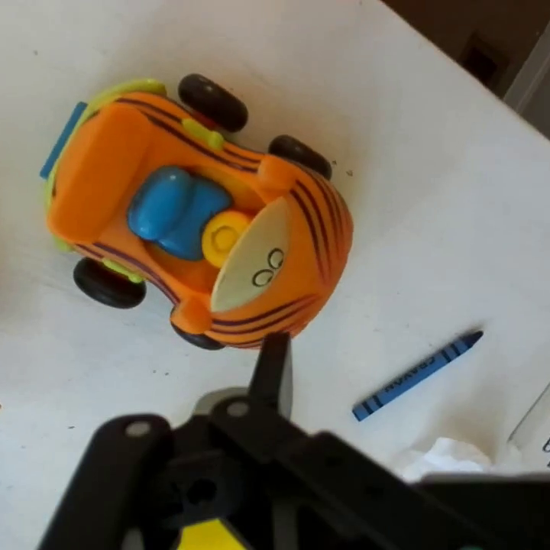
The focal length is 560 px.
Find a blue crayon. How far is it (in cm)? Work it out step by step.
Position in the image: (460, 346)
Edge pixels: (354, 415), (481, 331)
Span in the image = √((481 − 354)² + (415 − 331)²) = 152 px
True span ≈ 8.4 cm
Depth = focal length × true span ÷ span in the image = 560 × 8.4 ÷ 152 = 30.9 cm
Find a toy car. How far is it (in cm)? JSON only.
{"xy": [195, 215], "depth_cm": 20.1}
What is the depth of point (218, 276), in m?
0.189
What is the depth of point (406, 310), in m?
0.296
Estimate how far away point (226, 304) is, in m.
0.198
